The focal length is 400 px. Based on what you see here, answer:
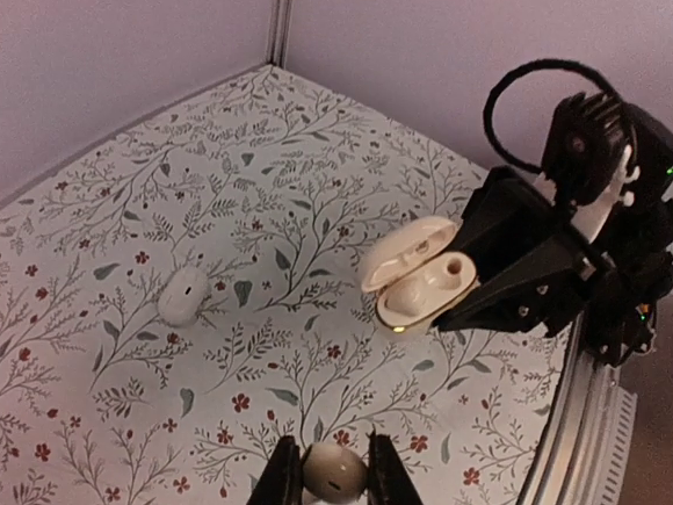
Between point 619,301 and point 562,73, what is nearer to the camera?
point 619,301

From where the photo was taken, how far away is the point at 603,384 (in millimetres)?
405

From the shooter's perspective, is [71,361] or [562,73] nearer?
[71,361]

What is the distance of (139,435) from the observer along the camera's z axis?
29.2 centimetres

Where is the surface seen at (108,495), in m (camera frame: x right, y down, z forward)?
(-0.191, 0.204, 0.252)

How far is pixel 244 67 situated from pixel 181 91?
0.164 m

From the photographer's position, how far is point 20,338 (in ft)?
1.031

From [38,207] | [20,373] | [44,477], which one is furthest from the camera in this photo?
[38,207]

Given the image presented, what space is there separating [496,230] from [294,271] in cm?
27.1

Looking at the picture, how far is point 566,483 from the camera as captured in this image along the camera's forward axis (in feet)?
1.048

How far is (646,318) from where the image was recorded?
48.0cm

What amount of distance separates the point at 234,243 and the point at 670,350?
667 mm

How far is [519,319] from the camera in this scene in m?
0.214

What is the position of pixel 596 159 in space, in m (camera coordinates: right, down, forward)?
(0.119, -0.042, 0.151)

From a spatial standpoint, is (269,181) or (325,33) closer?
(269,181)

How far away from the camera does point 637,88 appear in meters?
0.456

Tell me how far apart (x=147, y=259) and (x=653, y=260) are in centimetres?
51.0

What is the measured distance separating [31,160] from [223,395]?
17.35 inches

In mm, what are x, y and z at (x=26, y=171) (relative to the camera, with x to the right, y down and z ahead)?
(-449, -117, 444)

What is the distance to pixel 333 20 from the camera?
690 mm

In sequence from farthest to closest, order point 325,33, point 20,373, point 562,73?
point 325,33, point 562,73, point 20,373

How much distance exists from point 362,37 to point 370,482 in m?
0.763

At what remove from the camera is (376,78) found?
72.1 cm
